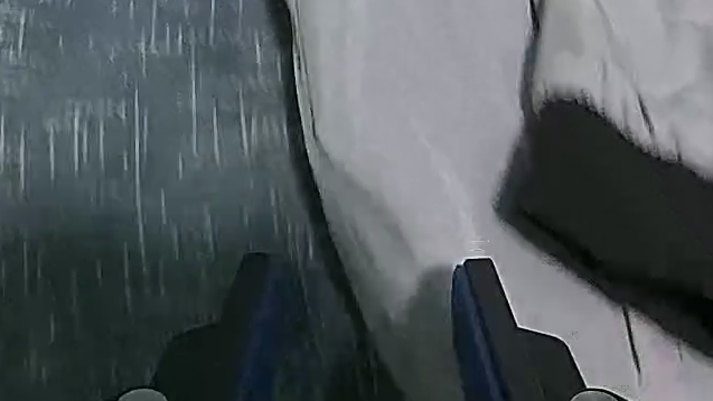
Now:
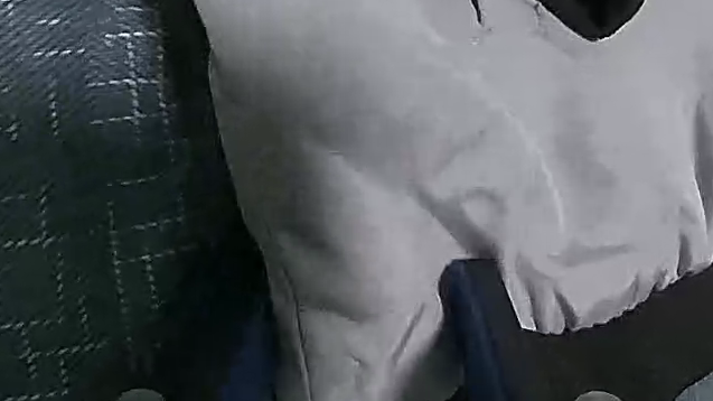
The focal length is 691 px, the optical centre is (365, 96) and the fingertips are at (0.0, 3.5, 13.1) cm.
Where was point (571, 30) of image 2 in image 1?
[705, 357]
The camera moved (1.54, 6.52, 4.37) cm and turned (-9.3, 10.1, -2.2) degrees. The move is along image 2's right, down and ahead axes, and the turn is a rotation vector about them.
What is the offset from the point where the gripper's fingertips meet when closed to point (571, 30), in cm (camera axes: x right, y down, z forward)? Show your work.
Match in image 1: (705, 357)
Lens distortion: too large to triangulate
Depth ≈ 15.4 cm
Right of the camera = (x - centre x) · depth / focal length = (571 - 365) · 15.4 / 691 = 4.6 cm
Down from the camera = (y - centre y) · depth / focal length = (30 - 96) · 15.4 / 691 = -1.5 cm
From the fingertips = (right, down, depth) - fingertips = (4.6, -1.5, 15.4) - (0.0, 3.5, 13.1) = (4.6, -5.0, 2.3) cm
Between the fingers? no
